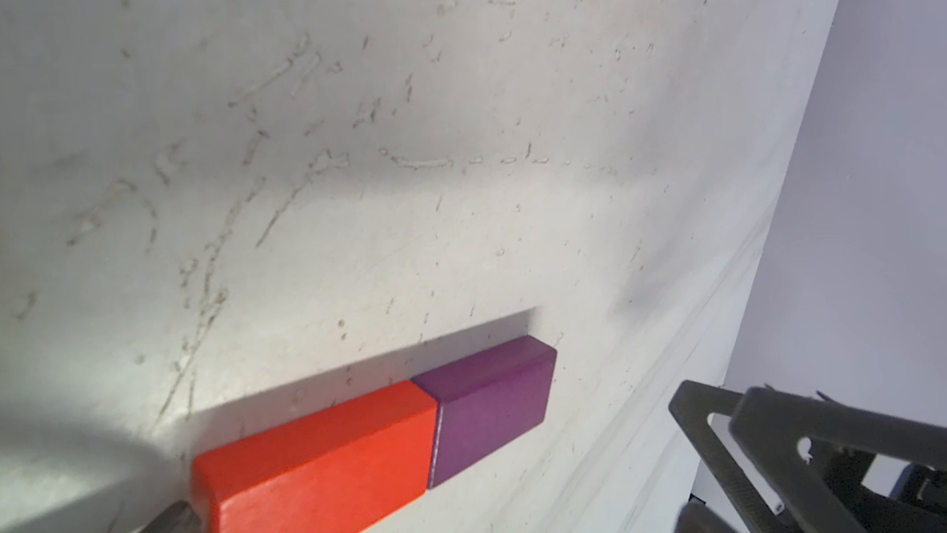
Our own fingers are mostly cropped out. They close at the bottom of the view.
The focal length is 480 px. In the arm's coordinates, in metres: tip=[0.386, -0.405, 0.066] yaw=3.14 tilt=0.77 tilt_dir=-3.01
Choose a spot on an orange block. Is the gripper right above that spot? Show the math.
Orange block: at (300, 485)
Going straight down, the gripper lands at: (358, 450)
Error right in the picture ~ -0.014 m
Error up in the picture ~ 0.000 m
Picture right, in the arm's axes = (cos(yaw), sin(yaw)) = (cos(3.14), sin(3.14)) = (-1.000, 0.002)
Picture up, in the arm's axes = (-sin(yaw), cos(yaw)) = (-0.002, -1.000)
Move = error right * picture right + error up * picture up = -0.014 * (-1.000, 0.002) + 0.000 * (-0.002, -1.000) = (0.014, 0.000) m
Target = tip + move = (0.386, -0.405) + (0.014, 0.000) = (0.400, -0.405) m
Distance to move = sqrt(0.014**2 + 0.000**2) = 0.014 m
Lined up (within 0.02 m)? 0.014 < 0.02, so yes
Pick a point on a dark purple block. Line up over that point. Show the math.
Dark purple block: at (488, 391)
Going straight down, the gripper lands at: (358, 450)
Error right in the picture ~ 0.047 m
Error up in the picture ~ -0.007 m (measured parallel to the ground, though from here the point appears above the landing spot)
Picture right, in the arm's axes = (cos(yaw), sin(yaw)) = (cos(3.14), sin(3.14)) = (-1.000, 0.002)
Picture up, in the arm's axes = (-sin(yaw), cos(yaw)) = (-0.002, -1.000)
Move = error right * picture right + error up * picture up = 0.047 * (-1.000, 0.002) + (-0.007) * (-0.002, -1.000) = (-0.047, 0.007) m
Target = tip + move = (0.386, -0.405) + (-0.047, 0.007) = (0.339, -0.398) m
Distance to move = sqrt((-0.047)**2 + 0.007**2) = 0.048 m
Lined up to begin with (within 0.02 m)? 0.048 >= 0.02, so no
